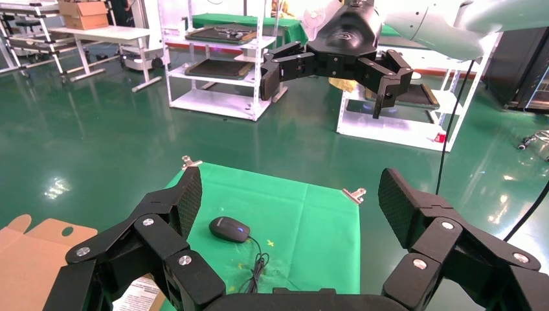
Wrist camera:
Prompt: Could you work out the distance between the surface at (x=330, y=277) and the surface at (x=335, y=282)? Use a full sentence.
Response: Taking depth into account, the surface at (x=330, y=277) and the surface at (x=335, y=282) are 0.014 m apart.

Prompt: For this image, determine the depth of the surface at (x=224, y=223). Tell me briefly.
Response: The surface at (x=224, y=223) sits 0.707 m from the camera.

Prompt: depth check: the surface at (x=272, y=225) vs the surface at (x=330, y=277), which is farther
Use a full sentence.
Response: Out of the surface at (x=272, y=225) and the surface at (x=330, y=277), the one further from the camera is the surface at (x=272, y=225).

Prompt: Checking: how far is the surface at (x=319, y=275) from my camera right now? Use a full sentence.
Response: Looking through the camera, the surface at (x=319, y=275) is about 0.642 m away.

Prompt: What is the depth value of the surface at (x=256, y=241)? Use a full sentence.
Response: The camera's distance to the surface at (x=256, y=241) comes out to 0.709 m.

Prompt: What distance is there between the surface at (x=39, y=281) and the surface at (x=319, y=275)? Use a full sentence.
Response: The surface at (x=319, y=275) lies at a distance from the surface at (x=39, y=281) of about 0.601 m.

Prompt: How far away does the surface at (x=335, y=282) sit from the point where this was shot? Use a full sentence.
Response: As far as I can tell, the surface at (x=335, y=282) is 0.630 m from the camera.

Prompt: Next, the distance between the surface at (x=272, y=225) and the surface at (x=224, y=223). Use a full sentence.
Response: A string stretched from the surface at (x=272, y=225) to the surface at (x=224, y=223) would measure 0.134 m.

